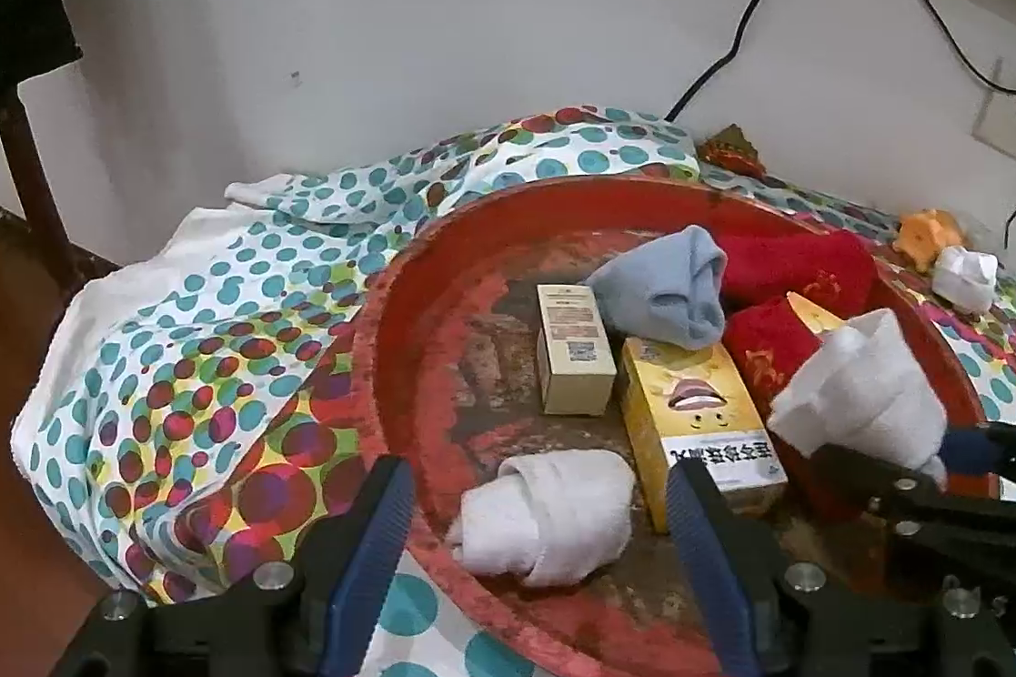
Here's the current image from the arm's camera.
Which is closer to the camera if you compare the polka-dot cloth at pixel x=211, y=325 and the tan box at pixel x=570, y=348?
the tan box

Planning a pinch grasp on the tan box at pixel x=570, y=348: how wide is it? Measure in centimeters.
roughly 3.3 centimeters

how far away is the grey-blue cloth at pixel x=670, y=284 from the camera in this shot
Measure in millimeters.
roughly 226 millimeters

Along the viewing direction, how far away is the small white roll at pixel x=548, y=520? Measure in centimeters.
roughly 17.6 centimeters

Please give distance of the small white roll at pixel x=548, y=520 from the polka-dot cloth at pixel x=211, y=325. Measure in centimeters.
roughly 36.8 centimeters

